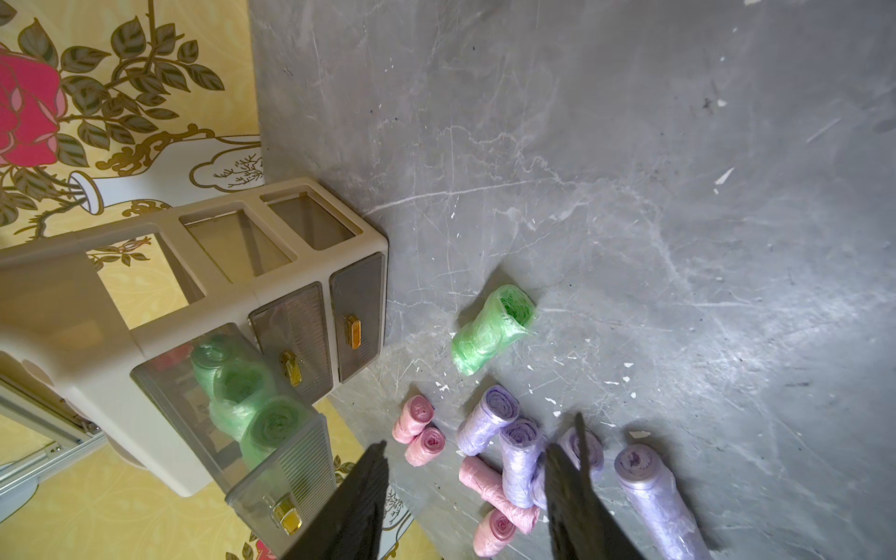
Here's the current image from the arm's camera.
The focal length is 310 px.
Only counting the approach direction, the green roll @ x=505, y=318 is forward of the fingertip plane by 14.3 centimetres.
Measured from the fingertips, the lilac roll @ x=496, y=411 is 23.6 centimetres away.
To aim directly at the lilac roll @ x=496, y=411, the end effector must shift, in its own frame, down.
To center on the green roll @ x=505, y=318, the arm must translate right.
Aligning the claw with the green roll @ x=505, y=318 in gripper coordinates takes 3.5 centimetres right and 4.4 centimetres down.
